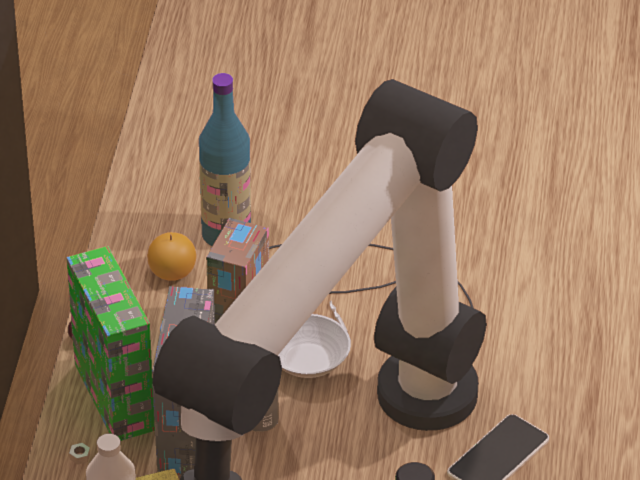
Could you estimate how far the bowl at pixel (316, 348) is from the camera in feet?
approx. 13.4 ft
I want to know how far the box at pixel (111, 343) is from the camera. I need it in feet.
approx. 12.5 ft
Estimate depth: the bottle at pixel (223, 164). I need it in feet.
approx. 13.6 ft
